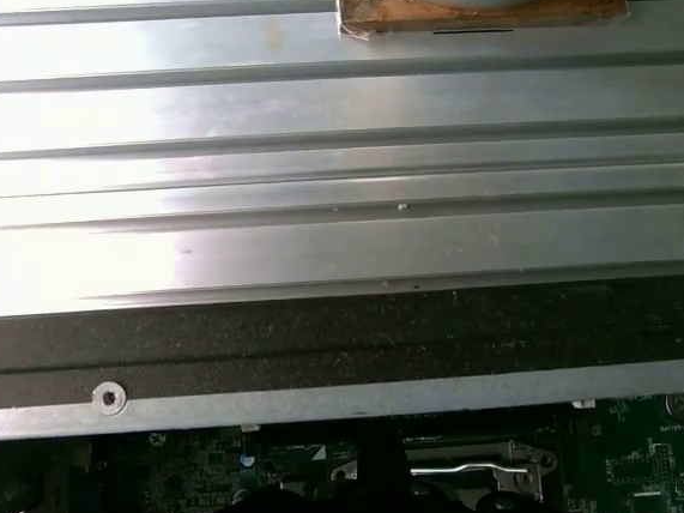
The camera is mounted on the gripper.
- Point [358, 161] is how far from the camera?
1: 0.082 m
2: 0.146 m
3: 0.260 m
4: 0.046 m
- 3
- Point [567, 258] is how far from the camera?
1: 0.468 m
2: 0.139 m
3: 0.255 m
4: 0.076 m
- 3
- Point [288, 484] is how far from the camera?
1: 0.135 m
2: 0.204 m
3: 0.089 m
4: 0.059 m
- 2
